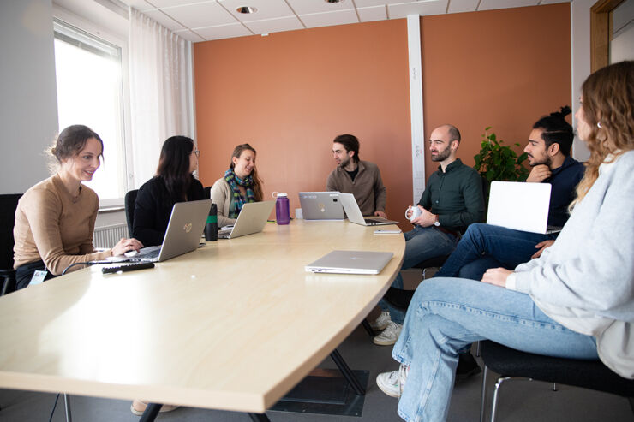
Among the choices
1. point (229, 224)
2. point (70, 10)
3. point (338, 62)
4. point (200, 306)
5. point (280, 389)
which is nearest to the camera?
point (280, 389)

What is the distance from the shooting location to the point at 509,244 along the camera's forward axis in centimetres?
231

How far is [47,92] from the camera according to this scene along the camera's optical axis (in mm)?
3320

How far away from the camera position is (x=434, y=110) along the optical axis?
15.3 ft

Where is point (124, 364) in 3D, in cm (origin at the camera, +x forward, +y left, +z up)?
(71, 33, -26)

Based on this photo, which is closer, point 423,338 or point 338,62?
point 423,338

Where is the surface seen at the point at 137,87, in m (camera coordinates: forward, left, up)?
(4.40, 1.87, 1.29)

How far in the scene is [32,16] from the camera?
3.20 meters

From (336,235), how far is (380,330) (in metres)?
0.82

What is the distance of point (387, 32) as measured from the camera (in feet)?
15.4

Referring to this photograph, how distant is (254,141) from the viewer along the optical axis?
5160 mm

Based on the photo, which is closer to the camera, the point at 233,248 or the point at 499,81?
the point at 233,248

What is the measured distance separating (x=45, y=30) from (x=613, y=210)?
3.92 metres

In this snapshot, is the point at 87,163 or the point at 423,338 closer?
the point at 423,338

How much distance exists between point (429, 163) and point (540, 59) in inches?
60.6

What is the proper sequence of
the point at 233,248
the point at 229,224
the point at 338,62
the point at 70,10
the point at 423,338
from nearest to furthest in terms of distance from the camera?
1. the point at 423,338
2. the point at 233,248
3. the point at 229,224
4. the point at 70,10
5. the point at 338,62

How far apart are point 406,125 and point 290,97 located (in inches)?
55.4

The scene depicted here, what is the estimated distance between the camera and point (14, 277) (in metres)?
2.04

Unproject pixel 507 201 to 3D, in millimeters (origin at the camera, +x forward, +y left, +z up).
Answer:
(2305, -1041, 51)

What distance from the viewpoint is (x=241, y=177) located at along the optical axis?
333cm

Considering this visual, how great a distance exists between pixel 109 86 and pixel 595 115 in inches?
182

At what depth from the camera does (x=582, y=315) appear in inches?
41.6

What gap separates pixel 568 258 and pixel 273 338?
2.72 ft
